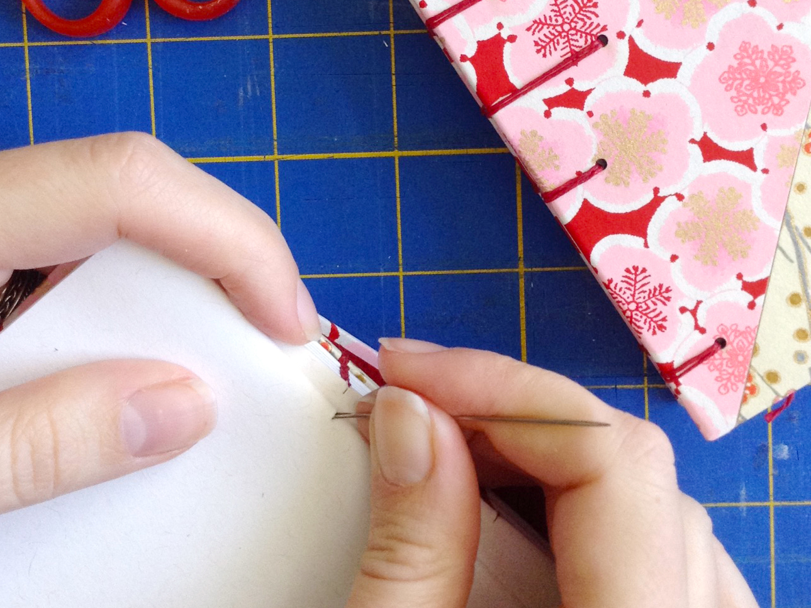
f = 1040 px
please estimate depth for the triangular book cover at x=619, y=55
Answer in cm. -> 20.4
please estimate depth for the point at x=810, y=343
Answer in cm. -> 20.6
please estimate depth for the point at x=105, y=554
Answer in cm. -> 17.5
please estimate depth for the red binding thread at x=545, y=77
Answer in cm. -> 20.3
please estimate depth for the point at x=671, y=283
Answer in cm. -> 20.4
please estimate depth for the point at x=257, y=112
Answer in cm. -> 22.8
